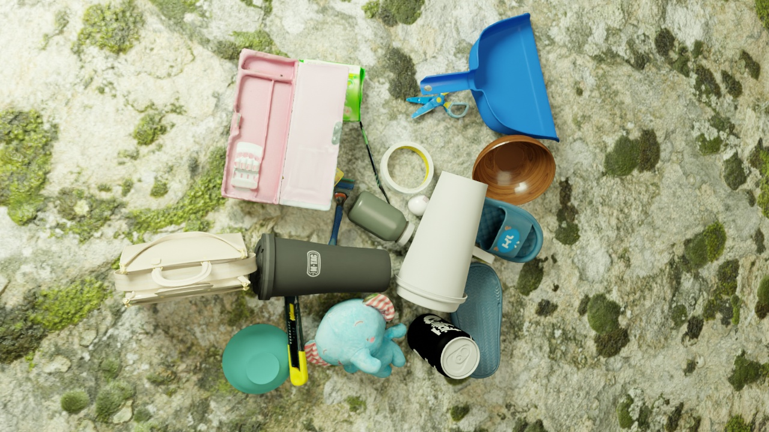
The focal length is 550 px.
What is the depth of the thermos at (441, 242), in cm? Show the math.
Edges: (467, 178), (424, 307)
True size across the line of sight ≈ 23.3 cm
Size in the image = √((467 − 424)² + (307 − 178)²) = 136 px
Depth = focal length × true size / size in the image = 550 × 23.3 / 136 = 94.2 cm
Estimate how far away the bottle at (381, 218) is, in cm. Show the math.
Edges: (353, 202), (411, 237)
True size across the line of sight ≈ 11.4 cm
Size in the image = √((411 − 353)² + (237 − 202)²) = 68 px
Depth = focal length × true size / size in the image = 550 × 11.4 / 68 = 92.2 cm
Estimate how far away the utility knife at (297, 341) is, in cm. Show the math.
Edges: (291, 296), (300, 385)
True size across the line of sight ≈ 15.1 cm
Size in the image = √((300 − 291)² + (385 − 296)²) = 89 px
Depth = focal length × true size / size in the image = 550 × 15.1 / 89 = 93.3 cm
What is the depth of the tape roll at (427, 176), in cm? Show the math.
Edges: (379, 167), (434, 167)
True size across the line of sight ≈ 9.6 cm
Size in the image = 434 − 379 = 55 px
Depth = focal length × true size / size in the image = 550 × 9.6 / 55 = 96.0 cm
